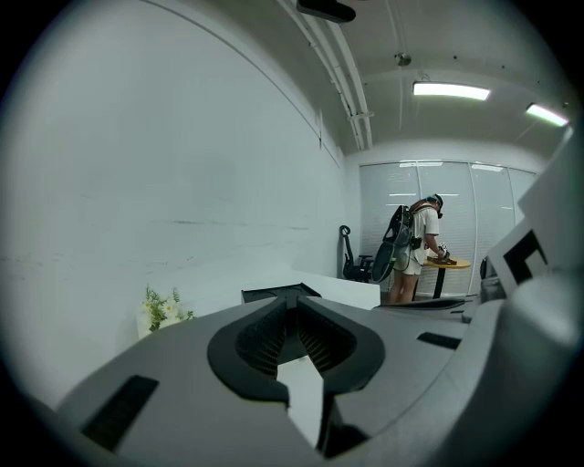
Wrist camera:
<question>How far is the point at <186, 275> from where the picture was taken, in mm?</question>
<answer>397 mm</answer>
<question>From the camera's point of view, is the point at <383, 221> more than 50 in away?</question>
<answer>yes</answer>
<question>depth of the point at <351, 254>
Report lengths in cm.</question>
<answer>211 cm</answer>
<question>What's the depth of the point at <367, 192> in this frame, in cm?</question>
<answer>239 cm</answer>
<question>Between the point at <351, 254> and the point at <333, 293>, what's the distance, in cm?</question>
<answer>172 cm</answer>
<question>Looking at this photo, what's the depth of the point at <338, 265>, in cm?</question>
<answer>218 cm</answer>
